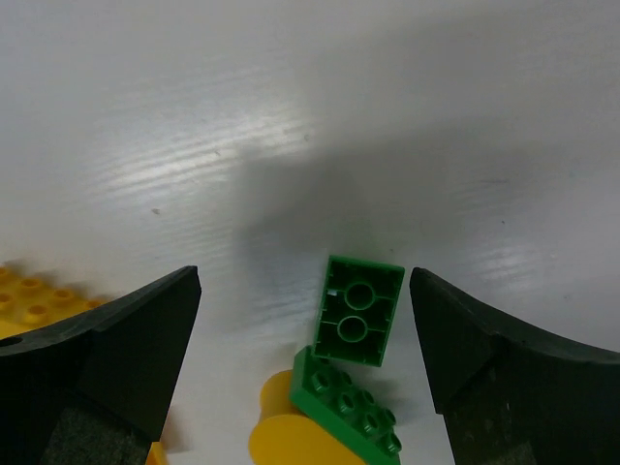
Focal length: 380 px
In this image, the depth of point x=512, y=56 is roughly 152 mm.
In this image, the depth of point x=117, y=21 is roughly 153 mm.
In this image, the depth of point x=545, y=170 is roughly 164 mm.
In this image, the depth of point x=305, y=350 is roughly 188 mm.
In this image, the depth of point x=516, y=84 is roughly 155 mm.
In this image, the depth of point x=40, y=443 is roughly 69 mm.
